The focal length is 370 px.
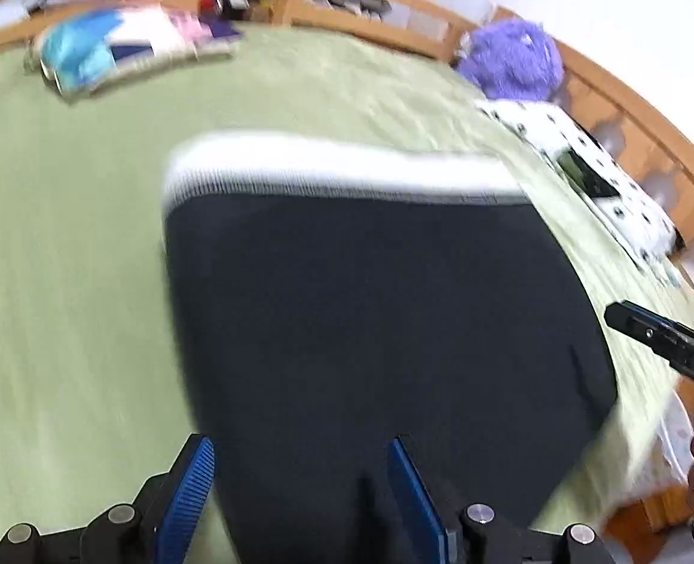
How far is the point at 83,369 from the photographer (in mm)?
169

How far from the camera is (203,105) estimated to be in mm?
433

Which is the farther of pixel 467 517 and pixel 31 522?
pixel 31 522

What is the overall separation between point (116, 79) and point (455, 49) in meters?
1.253

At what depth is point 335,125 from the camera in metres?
0.492

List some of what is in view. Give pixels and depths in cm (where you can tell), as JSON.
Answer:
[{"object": "purple plush", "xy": [511, 63]}, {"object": "spotted white cloth", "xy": [595, 173], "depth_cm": 78.8}, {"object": "white waistband", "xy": [338, 170]}, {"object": "wooden rail", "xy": [367, 0]}, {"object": "patterned pillow", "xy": [116, 54]}]

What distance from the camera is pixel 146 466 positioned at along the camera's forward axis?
14.9 cm

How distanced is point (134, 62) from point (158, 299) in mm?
456

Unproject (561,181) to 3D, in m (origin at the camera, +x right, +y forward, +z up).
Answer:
(0.530, 0.781, 0.268)

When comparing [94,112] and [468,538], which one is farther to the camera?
[94,112]

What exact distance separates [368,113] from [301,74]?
0.182m

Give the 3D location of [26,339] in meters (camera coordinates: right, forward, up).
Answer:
(-0.199, 0.164, -0.026)

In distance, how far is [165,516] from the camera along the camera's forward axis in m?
0.061

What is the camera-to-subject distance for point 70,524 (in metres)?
0.112

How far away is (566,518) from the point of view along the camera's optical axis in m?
0.211

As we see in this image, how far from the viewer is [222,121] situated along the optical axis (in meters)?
0.410

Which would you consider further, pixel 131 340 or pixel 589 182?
pixel 589 182

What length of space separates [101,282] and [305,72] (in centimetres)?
61.0
